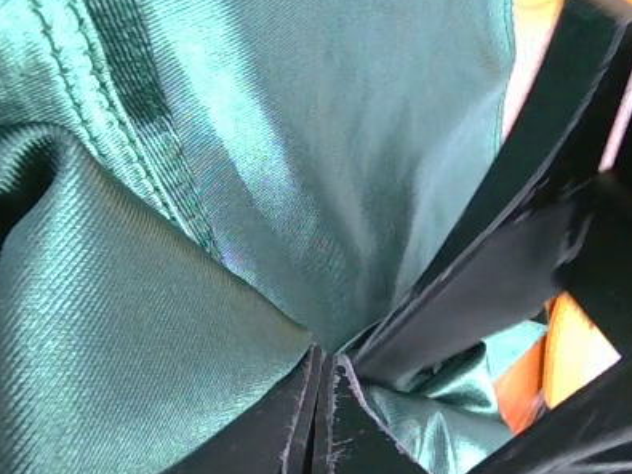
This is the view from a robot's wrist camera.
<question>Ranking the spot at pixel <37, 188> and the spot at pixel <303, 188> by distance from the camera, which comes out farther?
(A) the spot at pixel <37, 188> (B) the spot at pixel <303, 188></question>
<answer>B</answer>
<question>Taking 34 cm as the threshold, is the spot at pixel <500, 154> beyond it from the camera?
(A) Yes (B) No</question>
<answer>B</answer>
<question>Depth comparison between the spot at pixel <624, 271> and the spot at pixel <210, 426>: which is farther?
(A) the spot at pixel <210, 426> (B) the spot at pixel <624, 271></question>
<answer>B</answer>
